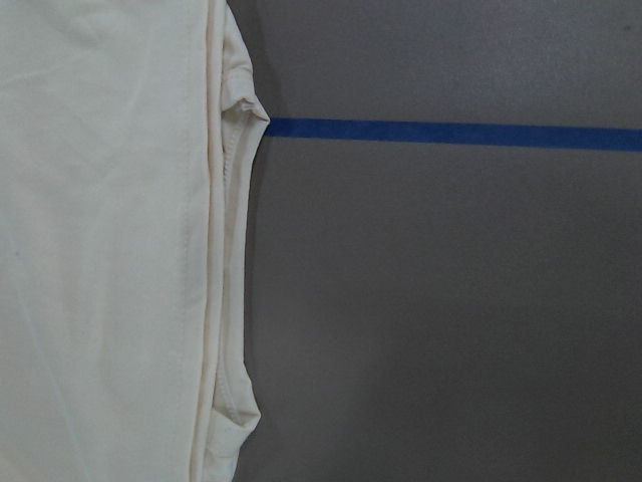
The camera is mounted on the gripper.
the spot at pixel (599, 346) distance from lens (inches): 8
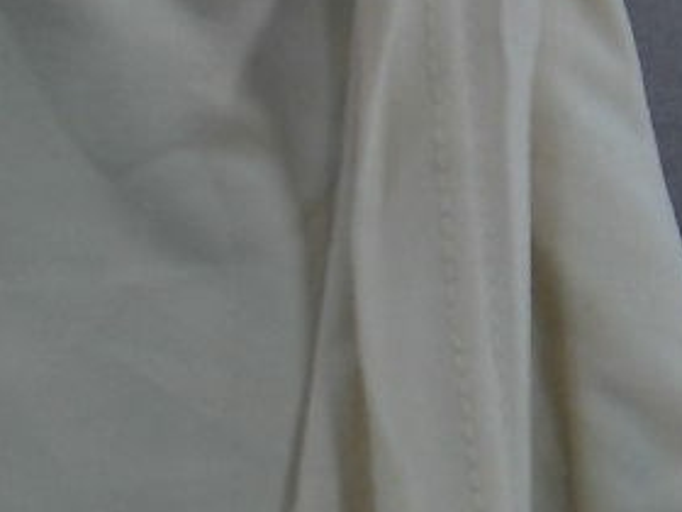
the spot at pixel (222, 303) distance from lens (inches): 7
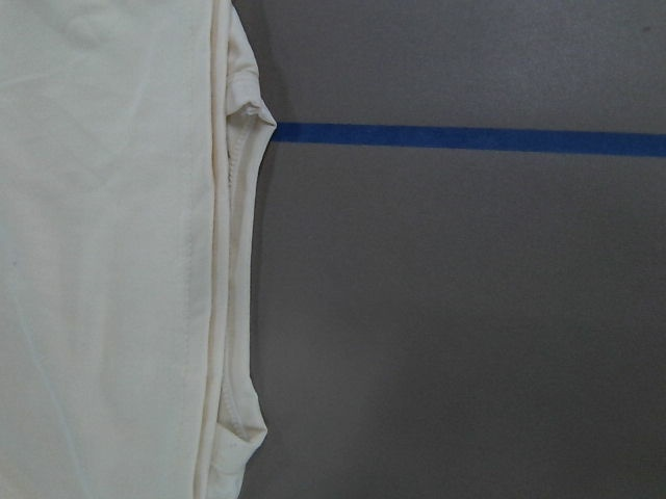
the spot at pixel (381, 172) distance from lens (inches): 9
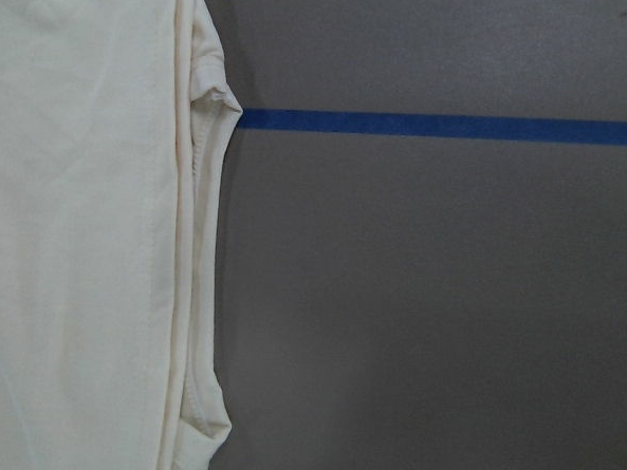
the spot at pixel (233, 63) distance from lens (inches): 9
